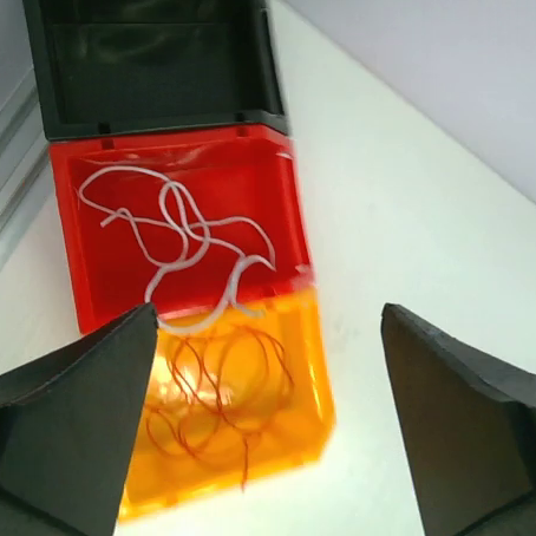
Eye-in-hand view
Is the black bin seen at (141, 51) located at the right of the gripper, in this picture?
No.
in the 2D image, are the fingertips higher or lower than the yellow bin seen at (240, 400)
Higher.
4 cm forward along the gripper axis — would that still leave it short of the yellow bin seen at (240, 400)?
Yes.
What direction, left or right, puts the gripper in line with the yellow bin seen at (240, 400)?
Left.
